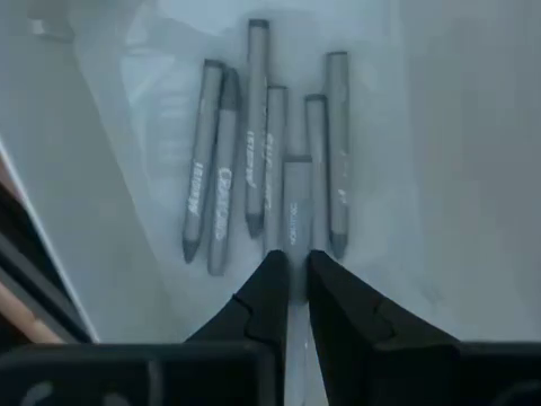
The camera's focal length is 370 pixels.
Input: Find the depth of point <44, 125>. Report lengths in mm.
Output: 119 mm from the camera.
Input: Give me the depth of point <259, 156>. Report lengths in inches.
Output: 6.1 in, roughly.
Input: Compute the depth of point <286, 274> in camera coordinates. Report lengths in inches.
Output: That's 3.5 in.
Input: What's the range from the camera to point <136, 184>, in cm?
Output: Approximately 16.4 cm.
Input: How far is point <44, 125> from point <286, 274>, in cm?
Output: 9.5 cm
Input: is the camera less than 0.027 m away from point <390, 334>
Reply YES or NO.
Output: NO.
